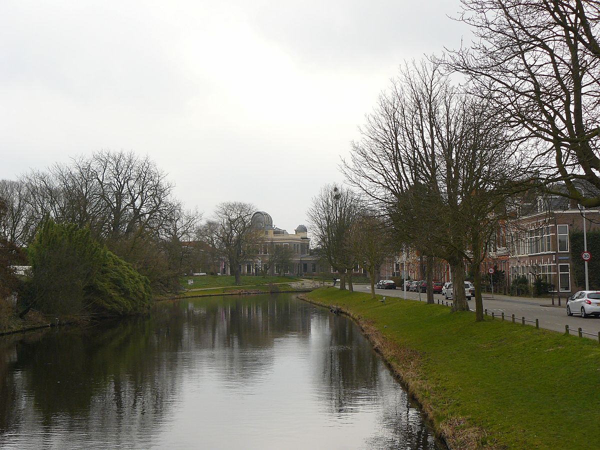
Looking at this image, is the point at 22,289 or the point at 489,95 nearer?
the point at 489,95

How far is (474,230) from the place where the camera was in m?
23.0

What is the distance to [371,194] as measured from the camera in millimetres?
33969

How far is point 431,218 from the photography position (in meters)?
23.3

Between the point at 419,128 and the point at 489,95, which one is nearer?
the point at 489,95

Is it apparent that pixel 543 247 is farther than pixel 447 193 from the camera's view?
Yes

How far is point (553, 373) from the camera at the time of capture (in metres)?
14.4

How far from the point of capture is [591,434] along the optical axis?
33.6 ft

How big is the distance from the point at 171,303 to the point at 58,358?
44630mm

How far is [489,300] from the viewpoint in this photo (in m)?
47.7

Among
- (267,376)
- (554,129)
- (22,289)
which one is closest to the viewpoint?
(554,129)

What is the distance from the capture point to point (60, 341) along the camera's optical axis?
1377 inches

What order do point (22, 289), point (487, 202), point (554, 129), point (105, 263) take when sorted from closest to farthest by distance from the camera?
point (554, 129) < point (487, 202) < point (22, 289) < point (105, 263)

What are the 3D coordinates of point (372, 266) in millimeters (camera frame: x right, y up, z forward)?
(6705, -3802, 55188)

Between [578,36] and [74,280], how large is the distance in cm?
3861

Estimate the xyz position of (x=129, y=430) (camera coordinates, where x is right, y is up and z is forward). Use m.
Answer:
(-4.33, -5.22, 15.24)

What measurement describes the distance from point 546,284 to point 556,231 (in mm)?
5182

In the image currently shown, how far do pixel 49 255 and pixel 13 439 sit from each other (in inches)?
1172

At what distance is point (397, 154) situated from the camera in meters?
32.3

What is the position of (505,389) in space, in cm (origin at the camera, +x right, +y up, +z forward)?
(492, -394, 1432)

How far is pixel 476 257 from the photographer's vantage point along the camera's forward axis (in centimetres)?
2539

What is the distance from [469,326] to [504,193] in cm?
1254

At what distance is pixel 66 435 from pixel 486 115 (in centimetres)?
1243
